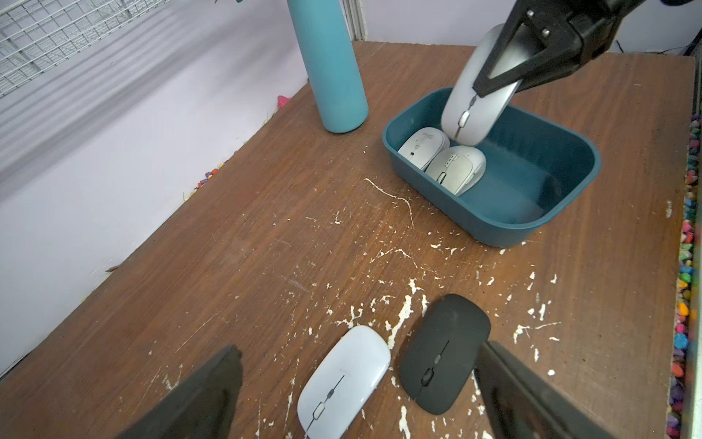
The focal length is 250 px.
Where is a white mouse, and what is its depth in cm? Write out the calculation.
Position in the image: (344, 380)
Edge pixels: (317, 367), (365, 401)
Size in pixels = sqrt((365 - 317)^2 + (401 - 367)^2) = 59 px
Real size: about 5.8 cm
Depth = focal length * real size / size in pixels = 250 * 5.8 / 59 = 24.6 cm
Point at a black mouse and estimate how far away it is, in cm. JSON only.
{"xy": [437, 364], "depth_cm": 24.0}
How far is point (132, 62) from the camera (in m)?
0.41
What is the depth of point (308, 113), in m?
0.57
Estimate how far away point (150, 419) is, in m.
0.07
